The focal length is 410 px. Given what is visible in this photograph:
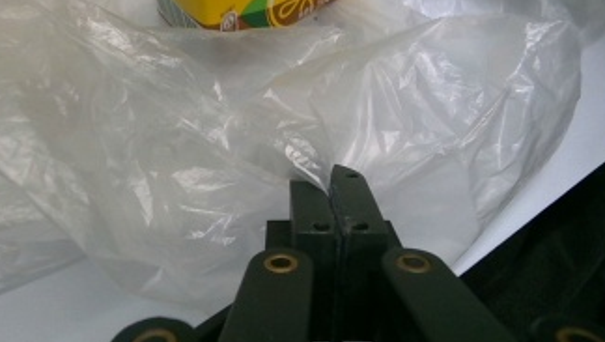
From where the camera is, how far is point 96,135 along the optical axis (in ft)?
0.385

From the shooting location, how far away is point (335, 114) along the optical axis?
12.7 centimetres

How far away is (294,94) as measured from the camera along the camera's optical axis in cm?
12.8

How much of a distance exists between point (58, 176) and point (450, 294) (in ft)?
0.340

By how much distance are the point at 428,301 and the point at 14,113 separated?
13.0 centimetres

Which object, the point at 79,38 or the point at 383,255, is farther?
the point at 79,38

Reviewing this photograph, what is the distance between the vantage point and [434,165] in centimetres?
12.7

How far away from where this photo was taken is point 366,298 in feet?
0.263

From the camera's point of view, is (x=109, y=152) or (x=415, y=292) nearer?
(x=415, y=292)

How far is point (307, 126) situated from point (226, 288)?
0.167ft

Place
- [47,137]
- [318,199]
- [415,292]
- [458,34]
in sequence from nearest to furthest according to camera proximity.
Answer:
1. [415,292]
2. [318,199]
3. [47,137]
4. [458,34]

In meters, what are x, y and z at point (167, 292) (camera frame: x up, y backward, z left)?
(-0.031, -0.101, 0.035)

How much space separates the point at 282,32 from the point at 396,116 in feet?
0.174

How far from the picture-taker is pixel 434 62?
5.61 inches

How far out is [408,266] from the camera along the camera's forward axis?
0.073 m

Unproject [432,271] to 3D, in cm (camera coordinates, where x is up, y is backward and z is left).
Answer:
(-1.7, -7.0, -2.2)

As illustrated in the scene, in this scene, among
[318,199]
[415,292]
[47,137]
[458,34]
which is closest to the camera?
[415,292]

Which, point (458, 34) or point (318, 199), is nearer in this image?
point (318, 199)

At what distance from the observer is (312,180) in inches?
4.14

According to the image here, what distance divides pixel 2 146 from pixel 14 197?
0.58 inches

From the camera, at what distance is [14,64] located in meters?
0.135

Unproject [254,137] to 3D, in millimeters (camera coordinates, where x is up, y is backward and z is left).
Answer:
(10, -116, 14)

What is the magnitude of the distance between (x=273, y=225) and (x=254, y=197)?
0.75 inches
